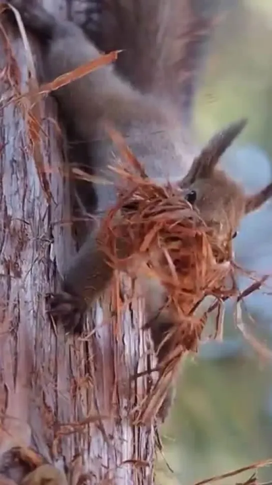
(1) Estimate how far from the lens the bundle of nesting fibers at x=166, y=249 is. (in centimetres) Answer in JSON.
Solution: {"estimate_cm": 42}
